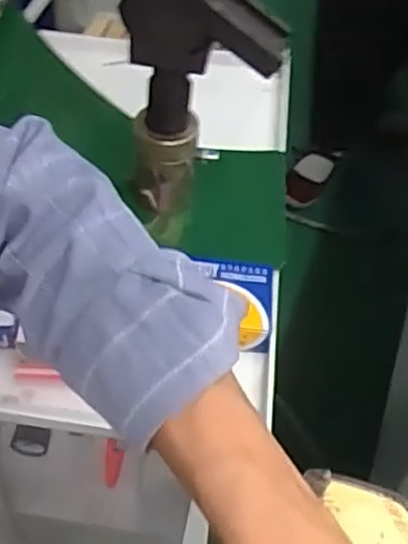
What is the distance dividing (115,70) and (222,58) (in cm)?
12.8

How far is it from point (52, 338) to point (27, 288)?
26 millimetres

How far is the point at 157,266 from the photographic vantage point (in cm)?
31.4

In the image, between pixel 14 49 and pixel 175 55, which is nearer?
pixel 175 55

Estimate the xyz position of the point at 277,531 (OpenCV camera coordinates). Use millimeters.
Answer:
(27, 95, 265)

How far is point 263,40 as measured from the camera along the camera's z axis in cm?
54.2

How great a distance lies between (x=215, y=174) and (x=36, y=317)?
0.467 metres

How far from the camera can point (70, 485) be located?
2.796ft

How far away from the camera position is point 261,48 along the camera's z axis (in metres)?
0.532

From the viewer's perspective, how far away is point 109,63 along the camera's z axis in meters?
0.850

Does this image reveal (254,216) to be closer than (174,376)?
No

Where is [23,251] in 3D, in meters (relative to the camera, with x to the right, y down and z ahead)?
(-0.082, -0.009, 0.319)

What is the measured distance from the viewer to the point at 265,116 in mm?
865

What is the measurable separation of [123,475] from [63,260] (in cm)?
59.1

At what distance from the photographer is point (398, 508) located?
36.9cm

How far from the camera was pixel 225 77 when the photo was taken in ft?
2.811

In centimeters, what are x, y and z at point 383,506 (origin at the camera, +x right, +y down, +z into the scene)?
(9.0, 11.8, 36.7)

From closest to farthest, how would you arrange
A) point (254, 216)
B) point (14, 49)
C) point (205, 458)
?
point (205, 458) → point (14, 49) → point (254, 216)

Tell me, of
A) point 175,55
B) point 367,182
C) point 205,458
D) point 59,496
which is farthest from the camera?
point 367,182

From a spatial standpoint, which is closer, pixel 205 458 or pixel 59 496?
pixel 205 458

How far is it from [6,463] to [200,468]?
639 millimetres

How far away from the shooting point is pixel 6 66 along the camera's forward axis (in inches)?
27.66
